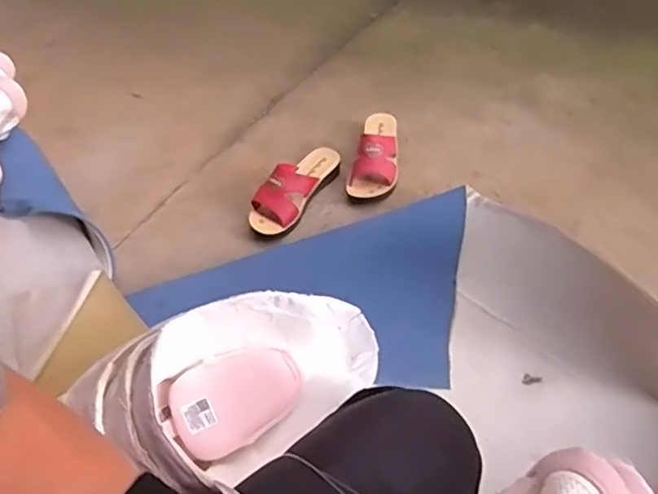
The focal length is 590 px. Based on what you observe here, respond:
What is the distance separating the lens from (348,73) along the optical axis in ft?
4.304

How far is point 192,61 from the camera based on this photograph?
1362 mm

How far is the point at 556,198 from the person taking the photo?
1047mm

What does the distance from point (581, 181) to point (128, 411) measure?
2.973 feet

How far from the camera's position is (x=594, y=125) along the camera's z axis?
1.159 m

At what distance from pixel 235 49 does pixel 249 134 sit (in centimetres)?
29.7

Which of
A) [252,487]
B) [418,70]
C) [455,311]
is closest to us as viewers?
[252,487]

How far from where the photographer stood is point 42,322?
945mm

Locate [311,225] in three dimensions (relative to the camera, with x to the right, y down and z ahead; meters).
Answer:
(-0.031, -0.039, 1.048)

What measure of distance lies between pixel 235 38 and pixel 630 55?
2.934ft

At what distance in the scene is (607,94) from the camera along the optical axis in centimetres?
120.5

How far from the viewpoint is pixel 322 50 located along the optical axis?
54.67 inches

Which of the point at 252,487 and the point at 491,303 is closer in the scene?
the point at 252,487

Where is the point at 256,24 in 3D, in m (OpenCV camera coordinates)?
(-0.182, -0.553, 1.458)

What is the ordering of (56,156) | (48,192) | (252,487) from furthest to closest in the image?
1. (56,156)
2. (48,192)
3. (252,487)

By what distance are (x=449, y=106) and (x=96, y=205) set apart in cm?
72.6

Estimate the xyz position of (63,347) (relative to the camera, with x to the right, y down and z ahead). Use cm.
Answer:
(-41.6, 15.7, 91.5)

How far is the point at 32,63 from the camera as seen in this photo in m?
1.366

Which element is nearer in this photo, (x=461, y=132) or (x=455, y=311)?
(x=455, y=311)

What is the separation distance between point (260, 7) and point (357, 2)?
250 mm

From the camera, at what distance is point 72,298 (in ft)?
3.078

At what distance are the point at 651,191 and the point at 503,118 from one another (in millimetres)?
306

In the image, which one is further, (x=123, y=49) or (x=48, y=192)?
(x=123, y=49)
